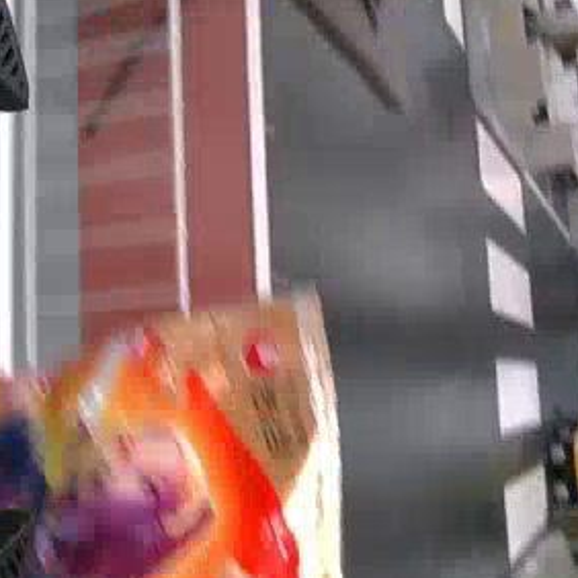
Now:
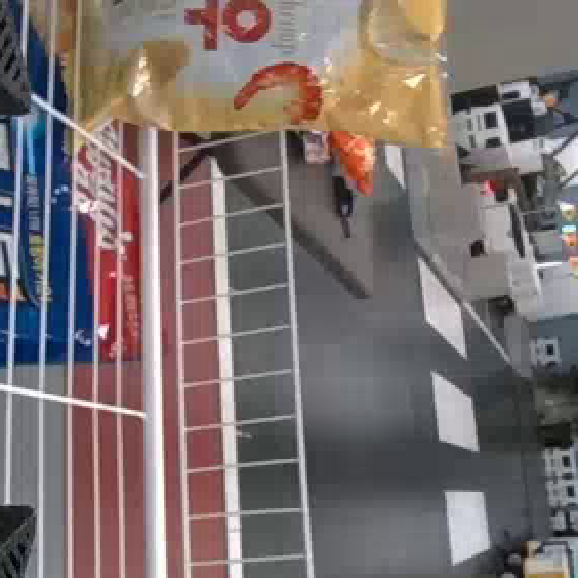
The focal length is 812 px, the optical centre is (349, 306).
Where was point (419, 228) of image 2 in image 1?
[478, 90]
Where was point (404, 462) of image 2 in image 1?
[454, 329]
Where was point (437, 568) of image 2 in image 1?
[484, 438]
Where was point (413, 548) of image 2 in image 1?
[459, 416]
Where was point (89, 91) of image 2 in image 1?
out of view
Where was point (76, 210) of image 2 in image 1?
out of view
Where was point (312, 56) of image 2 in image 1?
out of view
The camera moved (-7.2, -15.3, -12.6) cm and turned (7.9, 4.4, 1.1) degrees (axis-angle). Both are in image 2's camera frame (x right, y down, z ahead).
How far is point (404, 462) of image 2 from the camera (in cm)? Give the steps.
Match in image 1: (454, 329)
Lens distortion: small
Corrected for the turn = (454, 329) rotated by (-7.9, -4.4, -1.1) degrees = (393, 440)
Parallax in y = 440 − 462 = -22 px
Pixels from centre = 440 − 306 = 134 px
Depth = (focal length × move down − pixels from centre × move ahead) / parallax = (812 × (-15.3) − 134 × (-12.6)) / (-22) = (-12423.6 − (-1688.4)) / (-22) = -10735.2 / (-22) = 488.0 cm
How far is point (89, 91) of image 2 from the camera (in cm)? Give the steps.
Match in image 1: out of view, so can't triangulate
Depth by eye ≈ 47.5 cm
